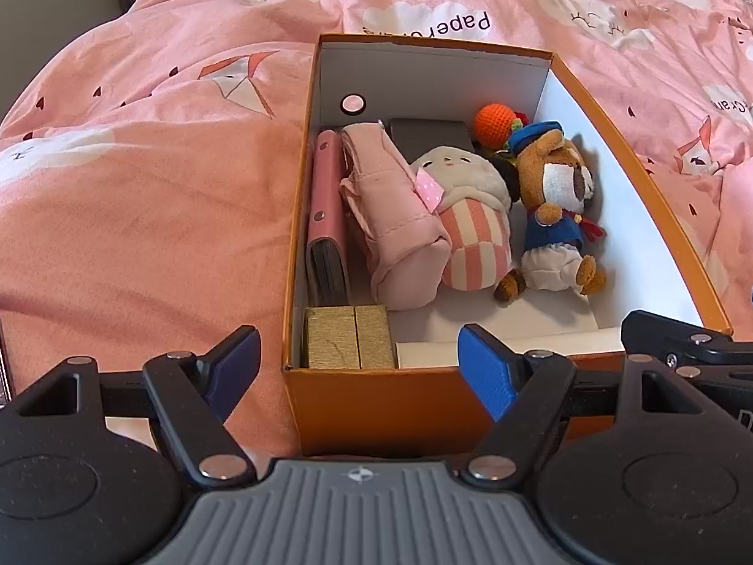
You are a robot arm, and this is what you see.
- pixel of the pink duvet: column 124, row 207
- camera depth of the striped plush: 28.4 centimetres
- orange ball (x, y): column 493, row 119
